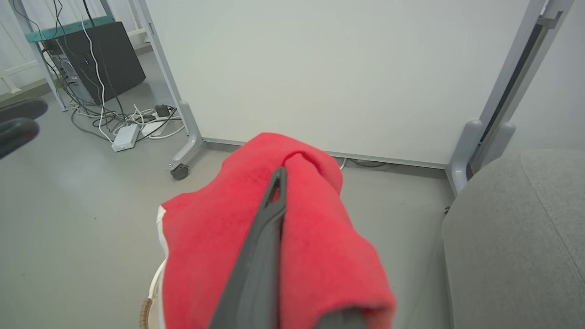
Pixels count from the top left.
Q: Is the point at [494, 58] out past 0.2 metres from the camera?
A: Yes.
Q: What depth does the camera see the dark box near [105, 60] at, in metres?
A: 1.547 metres.
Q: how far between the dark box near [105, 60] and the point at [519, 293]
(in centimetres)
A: 225.4 centimetres.
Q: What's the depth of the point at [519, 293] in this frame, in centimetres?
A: 23.5 centimetres.
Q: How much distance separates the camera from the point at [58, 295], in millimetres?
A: 553 millimetres.
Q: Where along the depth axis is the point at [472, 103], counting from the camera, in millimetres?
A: 567 millimetres.
